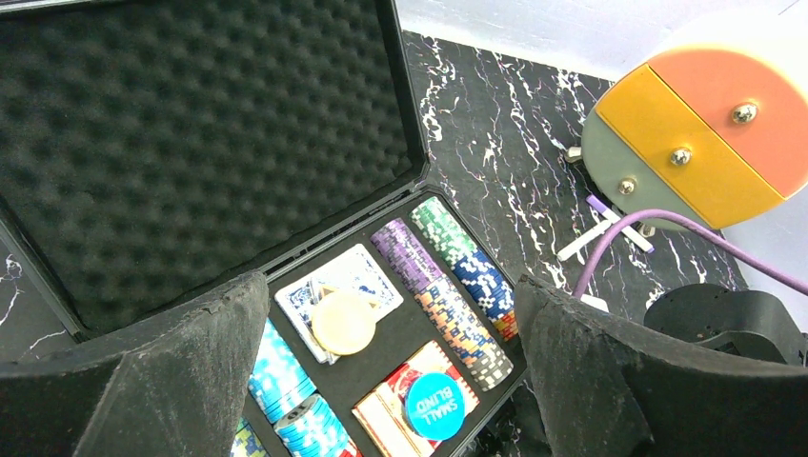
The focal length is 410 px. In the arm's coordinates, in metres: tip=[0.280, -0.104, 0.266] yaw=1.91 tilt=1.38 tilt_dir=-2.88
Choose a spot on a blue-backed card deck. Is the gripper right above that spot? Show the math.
Blue-backed card deck: pixel (352, 273)
Spot straight below the gripper: (298, 366)
Error right in the image ≈ 0.038 m
Error up in the image ≈ 0.081 m
Image right, in the arm's axes = (cos(yaw), sin(yaw)) = (cos(1.91), sin(1.91)) = (-0.333, 0.943)
Image up, in the arm's axes = (-sin(yaw), cos(yaw)) = (-0.943, -0.333)
Move = error right · image right + error up · image up = 0.038 · (-0.333, 0.943) + 0.081 · (-0.943, -0.333) = (-0.089, 0.009) m
Goal = tip + move = (0.280, -0.104) + (-0.089, 0.009) = (0.191, -0.095) m
Distance to move = √((-0.089)² + 0.009²) = 0.089 m
Lined up (within 0.02 m)? 0.089 ≥ 0.02, so no
